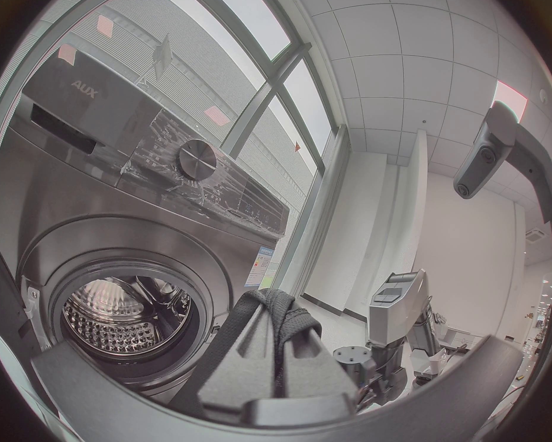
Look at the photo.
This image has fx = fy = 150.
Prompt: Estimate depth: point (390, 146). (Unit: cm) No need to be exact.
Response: It's 214 cm away.

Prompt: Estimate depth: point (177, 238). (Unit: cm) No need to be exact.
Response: It's 21 cm away.

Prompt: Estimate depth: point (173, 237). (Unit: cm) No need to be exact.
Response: It's 21 cm away.

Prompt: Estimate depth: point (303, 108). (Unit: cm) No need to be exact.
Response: It's 154 cm away.

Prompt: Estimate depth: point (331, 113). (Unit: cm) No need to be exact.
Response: It's 208 cm away.

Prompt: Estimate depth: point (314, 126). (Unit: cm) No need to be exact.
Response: It's 185 cm away.

